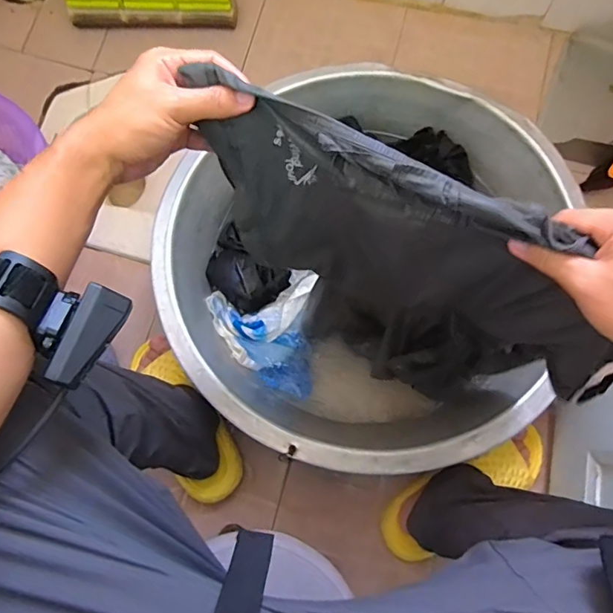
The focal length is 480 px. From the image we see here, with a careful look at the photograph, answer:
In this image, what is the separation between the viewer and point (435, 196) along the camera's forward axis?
0.340m

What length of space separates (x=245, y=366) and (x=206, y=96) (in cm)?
47.9

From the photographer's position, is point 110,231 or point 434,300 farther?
point 110,231

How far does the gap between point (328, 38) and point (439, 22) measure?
23.6 centimetres

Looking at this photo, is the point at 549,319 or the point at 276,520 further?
the point at 276,520

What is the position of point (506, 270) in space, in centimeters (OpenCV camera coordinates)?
(16.5, -2.9, 39.0)

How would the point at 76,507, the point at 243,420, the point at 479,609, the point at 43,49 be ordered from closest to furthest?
the point at 479,609
the point at 76,507
the point at 243,420
the point at 43,49

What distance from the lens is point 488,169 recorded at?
0.832m

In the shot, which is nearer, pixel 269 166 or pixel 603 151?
pixel 269 166

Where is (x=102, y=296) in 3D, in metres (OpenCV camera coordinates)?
(-0.138, -0.007, 0.329)

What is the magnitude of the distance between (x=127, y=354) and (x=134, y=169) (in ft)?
1.665

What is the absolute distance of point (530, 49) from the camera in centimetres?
95.1

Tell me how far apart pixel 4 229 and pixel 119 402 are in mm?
206

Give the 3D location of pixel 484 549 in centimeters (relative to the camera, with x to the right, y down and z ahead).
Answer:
(15.0, 20.4, 39.8)

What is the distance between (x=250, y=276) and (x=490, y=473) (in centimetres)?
46.8

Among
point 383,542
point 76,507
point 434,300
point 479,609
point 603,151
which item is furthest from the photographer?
point 603,151

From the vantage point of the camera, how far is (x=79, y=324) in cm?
31.7

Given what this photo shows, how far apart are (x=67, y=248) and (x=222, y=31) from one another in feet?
2.821

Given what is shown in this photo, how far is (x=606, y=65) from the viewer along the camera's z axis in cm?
92.5

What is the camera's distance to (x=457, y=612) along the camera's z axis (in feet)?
1.025

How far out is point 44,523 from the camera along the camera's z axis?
12.87 inches

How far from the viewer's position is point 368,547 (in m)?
0.729

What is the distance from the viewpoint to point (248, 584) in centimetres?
34.2
